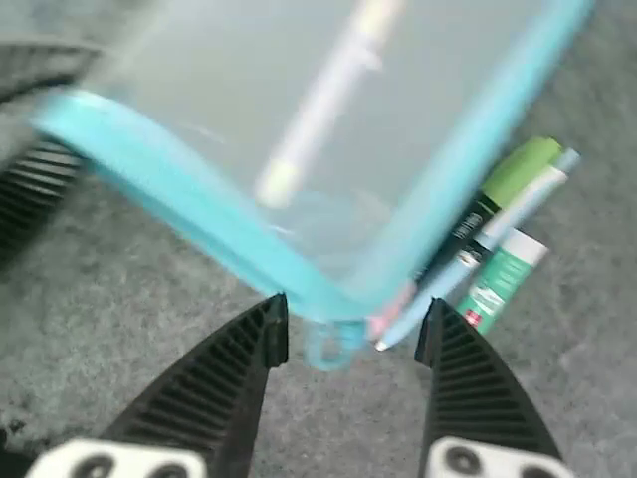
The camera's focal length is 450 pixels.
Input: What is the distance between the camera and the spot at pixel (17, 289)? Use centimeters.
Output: 24.0 cm.
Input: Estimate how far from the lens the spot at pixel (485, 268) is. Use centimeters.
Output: 24.2 cm.
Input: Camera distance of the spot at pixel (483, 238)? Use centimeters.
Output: 23.6 cm.
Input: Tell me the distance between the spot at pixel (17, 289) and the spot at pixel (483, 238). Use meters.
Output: 0.249 m.
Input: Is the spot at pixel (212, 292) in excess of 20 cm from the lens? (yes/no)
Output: Yes.
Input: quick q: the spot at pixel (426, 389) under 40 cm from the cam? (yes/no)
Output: Yes.
